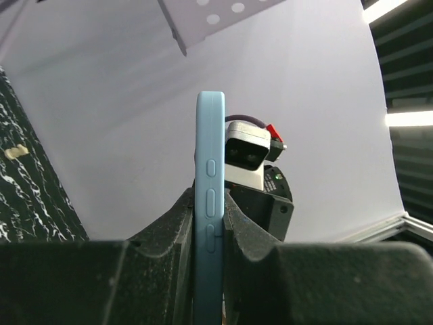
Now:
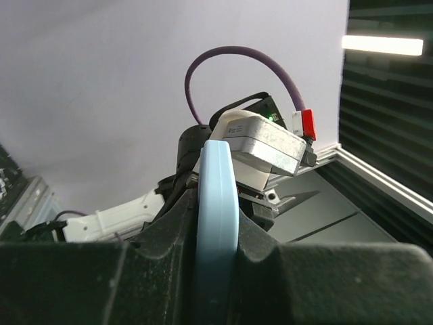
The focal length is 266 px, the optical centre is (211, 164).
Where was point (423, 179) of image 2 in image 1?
out of view
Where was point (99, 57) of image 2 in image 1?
[162, 138]
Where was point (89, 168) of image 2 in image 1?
hidden
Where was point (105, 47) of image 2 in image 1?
[167, 129]
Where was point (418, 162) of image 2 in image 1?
out of view
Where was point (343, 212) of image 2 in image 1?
out of view
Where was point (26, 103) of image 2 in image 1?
[101, 179]
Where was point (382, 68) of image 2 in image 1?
out of view
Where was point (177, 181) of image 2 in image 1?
moved
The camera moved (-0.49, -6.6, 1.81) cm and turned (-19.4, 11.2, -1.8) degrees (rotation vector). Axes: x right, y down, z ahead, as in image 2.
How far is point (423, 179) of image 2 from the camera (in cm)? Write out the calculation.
Match in image 1: out of view, so can't triangulate
Depth by eye: about 204.8 cm
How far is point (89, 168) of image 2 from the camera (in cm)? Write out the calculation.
Match in image 1: hidden, so can't triangulate
Depth by eye: about 76.4 cm
